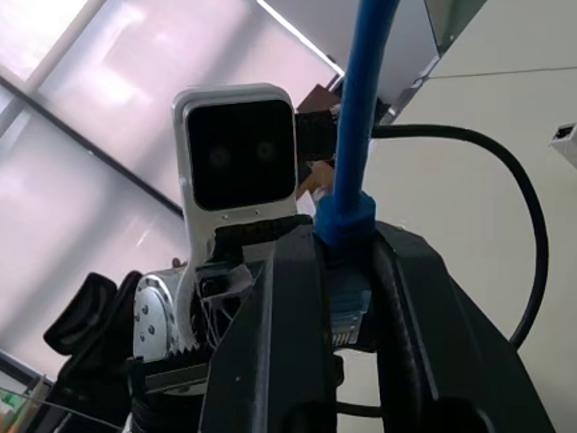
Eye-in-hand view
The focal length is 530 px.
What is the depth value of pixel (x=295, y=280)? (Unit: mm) 74
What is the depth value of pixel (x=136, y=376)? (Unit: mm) 239
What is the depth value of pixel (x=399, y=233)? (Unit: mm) 87
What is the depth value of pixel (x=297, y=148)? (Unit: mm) 212
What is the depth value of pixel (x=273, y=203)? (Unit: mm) 211
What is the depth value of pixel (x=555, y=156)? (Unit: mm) 376
